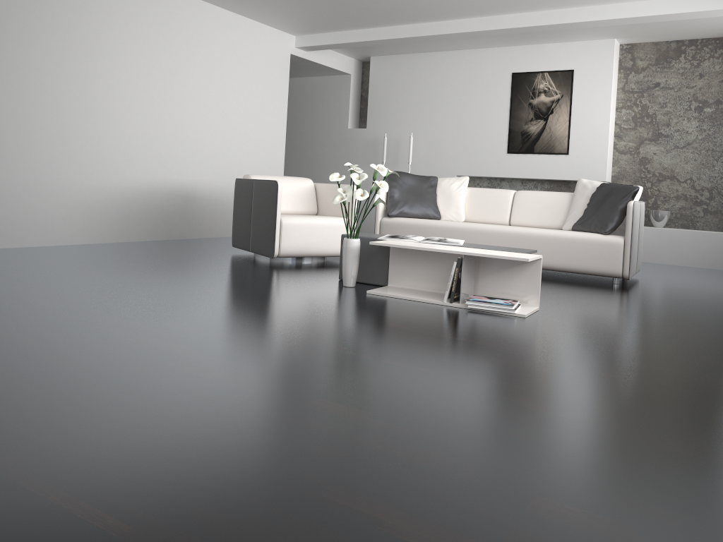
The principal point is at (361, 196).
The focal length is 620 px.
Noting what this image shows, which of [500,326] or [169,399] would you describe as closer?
[169,399]

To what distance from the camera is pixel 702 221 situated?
6.82 m

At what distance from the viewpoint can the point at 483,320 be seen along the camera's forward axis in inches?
125

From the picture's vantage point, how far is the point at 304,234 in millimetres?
4954

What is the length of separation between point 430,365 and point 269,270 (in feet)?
7.92

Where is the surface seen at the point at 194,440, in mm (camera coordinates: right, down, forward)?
(-408, 597, 1518)

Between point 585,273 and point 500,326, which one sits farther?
point 585,273

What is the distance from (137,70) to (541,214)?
157 inches

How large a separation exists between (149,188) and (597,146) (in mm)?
4934

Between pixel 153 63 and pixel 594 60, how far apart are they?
486 cm

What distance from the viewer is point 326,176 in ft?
30.1

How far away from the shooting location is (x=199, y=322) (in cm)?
276

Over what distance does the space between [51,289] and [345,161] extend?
592cm

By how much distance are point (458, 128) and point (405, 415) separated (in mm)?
6572

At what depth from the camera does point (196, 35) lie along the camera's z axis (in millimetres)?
6462

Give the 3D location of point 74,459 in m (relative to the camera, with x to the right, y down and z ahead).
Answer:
(-0.64, 0.59, 1.38)

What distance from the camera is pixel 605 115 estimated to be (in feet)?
23.3

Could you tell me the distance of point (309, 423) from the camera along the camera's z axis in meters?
1.67

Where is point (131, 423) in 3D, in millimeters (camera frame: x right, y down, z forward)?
(-593, 585, 1603)

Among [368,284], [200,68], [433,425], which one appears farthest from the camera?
[200,68]

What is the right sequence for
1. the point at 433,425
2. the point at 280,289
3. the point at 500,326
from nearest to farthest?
the point at 433,425 → the point at 500,326 → the point at 280,289

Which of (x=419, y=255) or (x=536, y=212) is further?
(x=536, y=212)

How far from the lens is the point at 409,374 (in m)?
2.17
